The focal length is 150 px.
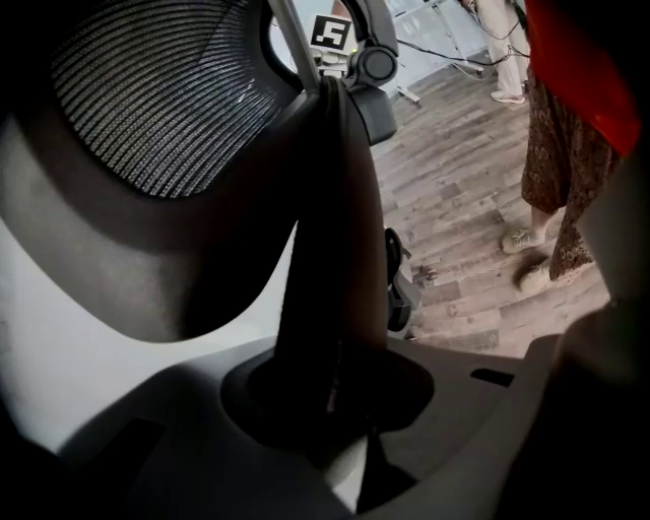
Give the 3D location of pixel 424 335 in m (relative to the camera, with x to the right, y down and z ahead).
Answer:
(0.567, 0.438, 0.730)

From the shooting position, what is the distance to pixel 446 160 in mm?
821

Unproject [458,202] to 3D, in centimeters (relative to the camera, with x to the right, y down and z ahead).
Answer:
(82.8, -34.8, 73.7)

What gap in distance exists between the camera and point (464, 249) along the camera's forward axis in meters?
0.680

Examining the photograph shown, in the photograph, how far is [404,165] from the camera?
1.076m

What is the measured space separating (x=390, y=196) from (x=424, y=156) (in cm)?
43.9

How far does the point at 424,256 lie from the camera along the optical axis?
0.846 meters

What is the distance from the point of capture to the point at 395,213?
1056 millimetres

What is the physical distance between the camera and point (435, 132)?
2.969ft

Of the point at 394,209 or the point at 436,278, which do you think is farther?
the point at 394,209

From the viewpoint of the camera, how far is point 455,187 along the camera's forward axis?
76.0cm

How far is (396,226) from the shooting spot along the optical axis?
102.6cm

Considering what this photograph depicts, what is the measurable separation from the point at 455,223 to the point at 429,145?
74.7cm

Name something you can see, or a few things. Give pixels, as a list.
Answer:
- mesh panel [163,90]

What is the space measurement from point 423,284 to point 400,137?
4.532 feet

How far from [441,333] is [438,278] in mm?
308
